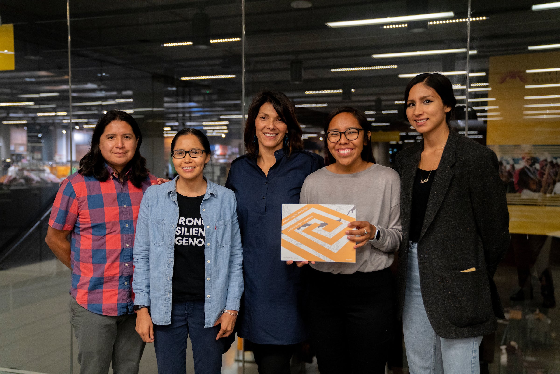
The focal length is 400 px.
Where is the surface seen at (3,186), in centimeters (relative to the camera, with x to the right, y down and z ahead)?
(-269, 0, 392)

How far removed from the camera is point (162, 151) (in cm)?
340

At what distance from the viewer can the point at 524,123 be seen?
2863 millimetres

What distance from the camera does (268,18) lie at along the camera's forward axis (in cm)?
319

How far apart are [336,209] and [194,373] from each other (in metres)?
1.15

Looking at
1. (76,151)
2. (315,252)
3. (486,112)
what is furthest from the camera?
(76,151)

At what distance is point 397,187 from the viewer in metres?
1.95

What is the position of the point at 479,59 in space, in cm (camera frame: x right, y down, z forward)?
(141, -90, 284)

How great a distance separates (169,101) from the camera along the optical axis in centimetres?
337

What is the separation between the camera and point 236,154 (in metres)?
3.28

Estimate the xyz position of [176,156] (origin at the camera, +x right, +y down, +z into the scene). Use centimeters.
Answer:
(-51, -15, 201)

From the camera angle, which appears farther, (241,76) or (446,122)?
(241,76)

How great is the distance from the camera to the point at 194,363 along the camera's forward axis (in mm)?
2029

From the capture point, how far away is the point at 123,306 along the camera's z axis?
2.15 m

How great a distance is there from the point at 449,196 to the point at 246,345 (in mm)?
2023

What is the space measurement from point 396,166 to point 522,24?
1.66 metres

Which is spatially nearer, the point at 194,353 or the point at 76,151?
the point at 194,353

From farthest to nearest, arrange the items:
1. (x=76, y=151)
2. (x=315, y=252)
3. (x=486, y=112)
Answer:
1. (x=76, y=151)
2. (x=486, y=112)
3. (x=315, y=252)

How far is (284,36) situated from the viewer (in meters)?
3.17

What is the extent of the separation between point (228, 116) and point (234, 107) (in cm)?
9

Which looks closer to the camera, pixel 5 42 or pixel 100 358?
pixel 100 358

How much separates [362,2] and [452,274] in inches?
85.3

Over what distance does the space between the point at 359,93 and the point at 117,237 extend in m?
1.95
